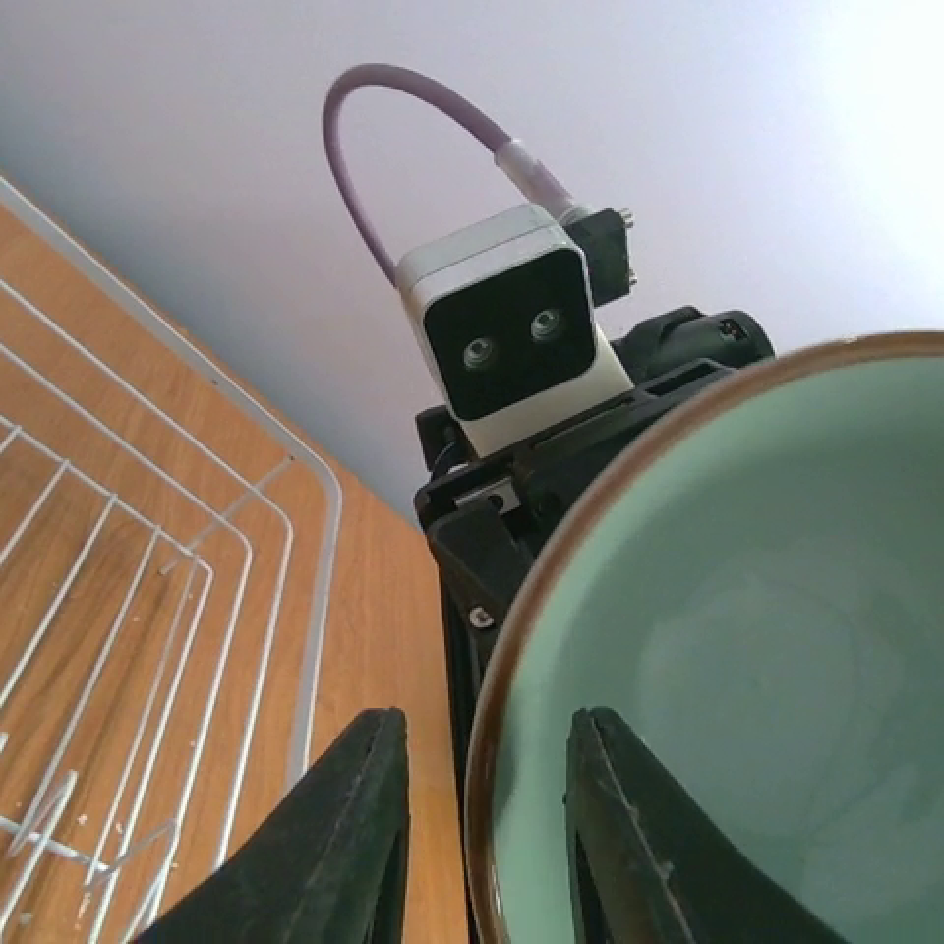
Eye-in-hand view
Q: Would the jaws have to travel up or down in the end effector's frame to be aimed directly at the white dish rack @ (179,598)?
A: down
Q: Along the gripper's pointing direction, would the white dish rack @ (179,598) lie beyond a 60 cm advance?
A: no
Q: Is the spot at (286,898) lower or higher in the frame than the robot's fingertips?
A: lower
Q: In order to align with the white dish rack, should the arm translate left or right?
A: left
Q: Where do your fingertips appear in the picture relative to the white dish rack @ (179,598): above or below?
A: below
